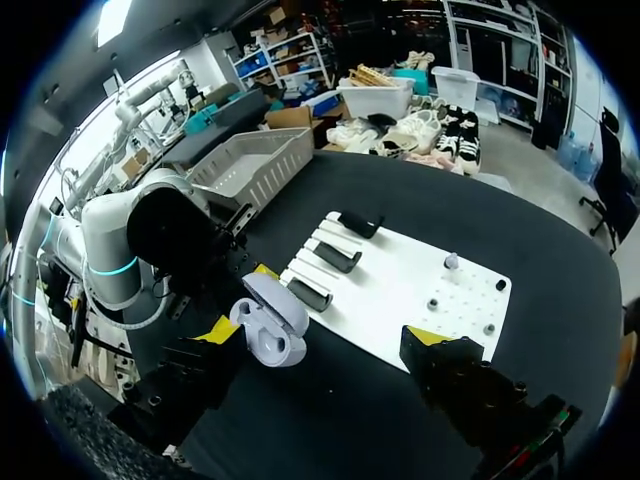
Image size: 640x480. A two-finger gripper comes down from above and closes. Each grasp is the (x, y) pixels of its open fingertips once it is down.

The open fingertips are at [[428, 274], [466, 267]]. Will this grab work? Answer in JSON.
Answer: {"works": true}

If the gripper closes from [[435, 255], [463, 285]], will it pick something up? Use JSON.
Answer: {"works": true}

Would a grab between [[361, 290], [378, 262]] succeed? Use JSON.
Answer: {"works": false, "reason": "slips"}

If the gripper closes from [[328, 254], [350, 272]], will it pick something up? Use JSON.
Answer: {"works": false, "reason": "too_narrow"}

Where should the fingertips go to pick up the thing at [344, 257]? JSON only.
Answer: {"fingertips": [[330, 276], [346, 250]]}

